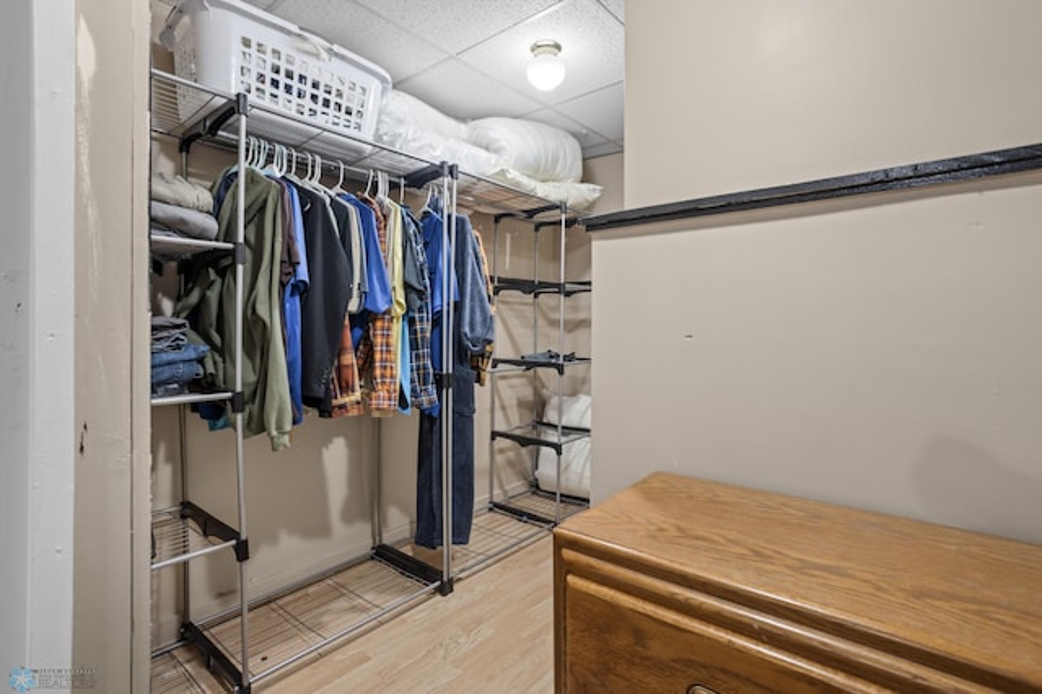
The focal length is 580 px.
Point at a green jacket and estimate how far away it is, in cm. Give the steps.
Pixel: (256, 311)
Endpoints: (246, 171), (272, 448)
Span in pixels = √((272 - 246)² + (448 - 171)²) = 278 px
True span ≈ 78.3 cm
Distance = focal length × true span / span in pixels = 580 × 78.3 / 278 = 163.4 cm
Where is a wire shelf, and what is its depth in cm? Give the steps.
Pixel: (324, 145)
Endpoints: (152, 96), (565, 210)
Span in pixels = √((565 - 152)² + (210 - 96)²) = 428 px
True span ≈ 138.3 cm
Distance = focal length × true span / span in pixels = 580 × 138.3 / 428 = 187.4 cm
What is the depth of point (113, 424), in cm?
72.0
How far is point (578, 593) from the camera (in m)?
0.86
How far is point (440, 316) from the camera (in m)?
2.11
